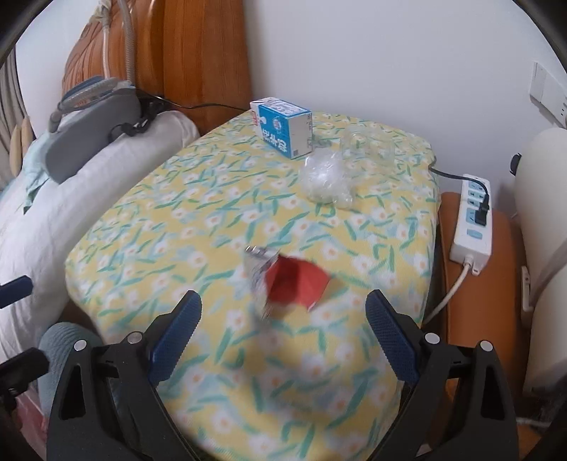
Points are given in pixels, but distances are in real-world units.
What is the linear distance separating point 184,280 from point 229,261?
0.046 meters

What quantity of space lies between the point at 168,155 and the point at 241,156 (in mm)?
157

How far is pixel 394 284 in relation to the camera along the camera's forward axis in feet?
0.538

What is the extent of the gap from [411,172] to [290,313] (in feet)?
0.830

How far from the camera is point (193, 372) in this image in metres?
0.127

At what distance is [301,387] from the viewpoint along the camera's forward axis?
0.395 ft

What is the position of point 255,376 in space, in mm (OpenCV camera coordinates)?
(-19, 98, 127)

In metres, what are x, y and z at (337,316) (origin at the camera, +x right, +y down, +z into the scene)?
(0.040, 0.062, 0.152)

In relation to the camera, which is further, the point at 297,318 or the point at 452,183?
the point at 452,183

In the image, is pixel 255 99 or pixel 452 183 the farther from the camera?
pixel 255 99

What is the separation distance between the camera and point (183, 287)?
173 mm

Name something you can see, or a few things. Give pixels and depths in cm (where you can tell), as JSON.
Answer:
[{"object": "flowered pillow", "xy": [198, 227], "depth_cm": 21.8}, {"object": "white power strip", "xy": [470, 222], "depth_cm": 21.8}, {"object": "orange stool", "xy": [475, 301]}]

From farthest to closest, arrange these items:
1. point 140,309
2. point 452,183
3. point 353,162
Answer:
point 452,183 > point 353,162 > point 140,309

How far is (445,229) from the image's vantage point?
0.905ft

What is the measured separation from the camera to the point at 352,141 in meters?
0.319

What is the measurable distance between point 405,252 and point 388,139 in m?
0.239

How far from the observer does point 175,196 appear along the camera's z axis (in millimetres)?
253

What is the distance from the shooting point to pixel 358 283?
169mm
